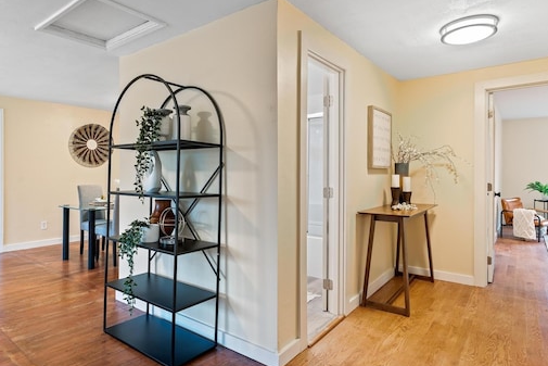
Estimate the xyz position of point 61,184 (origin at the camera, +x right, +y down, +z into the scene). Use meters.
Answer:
(-3.47, 0.02, 5.42)

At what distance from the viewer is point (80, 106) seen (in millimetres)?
5568

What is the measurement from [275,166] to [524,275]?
3.62m

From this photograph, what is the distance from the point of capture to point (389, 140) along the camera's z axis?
3.72m

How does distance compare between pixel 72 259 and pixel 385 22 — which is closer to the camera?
pixel 385 22

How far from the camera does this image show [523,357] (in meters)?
2.21

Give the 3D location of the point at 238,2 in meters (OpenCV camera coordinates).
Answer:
(-0.23, -1.13, 2.13)

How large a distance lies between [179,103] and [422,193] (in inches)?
112

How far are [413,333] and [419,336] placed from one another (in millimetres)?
42

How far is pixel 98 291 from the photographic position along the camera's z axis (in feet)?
10.7

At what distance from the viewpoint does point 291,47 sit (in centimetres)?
217

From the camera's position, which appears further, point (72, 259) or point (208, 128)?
point (72, 259)

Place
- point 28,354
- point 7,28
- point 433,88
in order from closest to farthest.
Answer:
point 28,354 → point 7,28 → point 433,88

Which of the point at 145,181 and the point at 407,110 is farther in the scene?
the point at 407,110

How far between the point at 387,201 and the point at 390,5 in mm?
2165

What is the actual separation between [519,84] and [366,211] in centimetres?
193

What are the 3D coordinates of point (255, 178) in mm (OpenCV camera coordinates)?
(-120, -27, 2161)

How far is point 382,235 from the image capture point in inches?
140

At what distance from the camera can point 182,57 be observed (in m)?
2.59

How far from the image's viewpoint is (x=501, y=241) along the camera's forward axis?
19.7 ft

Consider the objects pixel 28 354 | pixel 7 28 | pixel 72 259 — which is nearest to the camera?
pixel 28 354

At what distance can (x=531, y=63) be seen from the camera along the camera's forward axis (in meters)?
3.29

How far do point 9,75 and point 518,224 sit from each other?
792 cm
